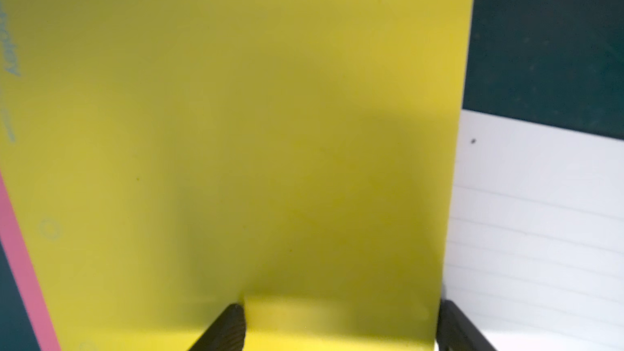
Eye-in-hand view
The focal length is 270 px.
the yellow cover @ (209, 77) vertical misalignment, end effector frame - up by 7cm
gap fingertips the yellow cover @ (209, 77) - 8cm
